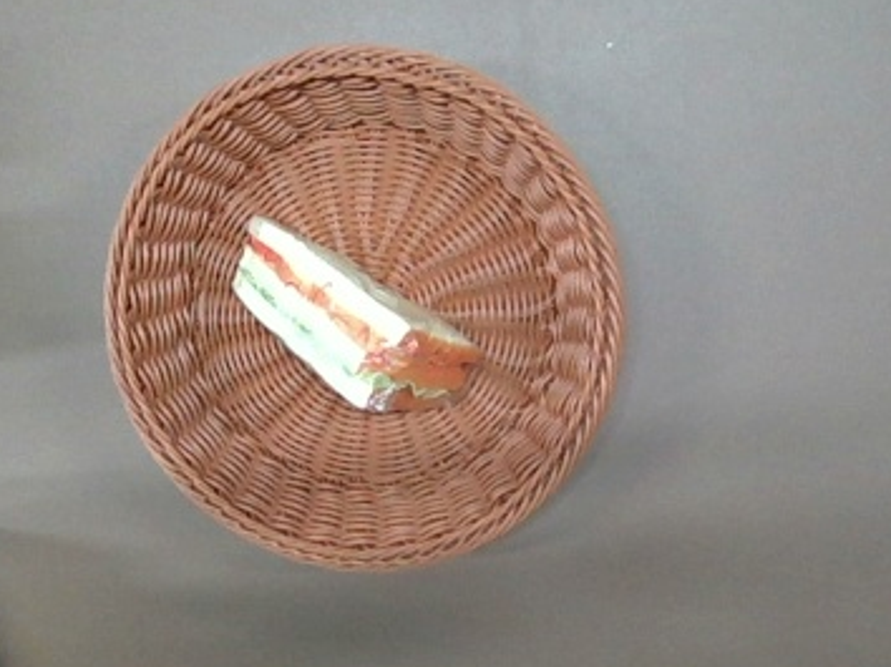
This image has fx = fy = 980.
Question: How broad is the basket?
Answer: My estimate is 29.2 cm.

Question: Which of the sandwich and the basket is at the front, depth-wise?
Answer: The sandwich, it seems.

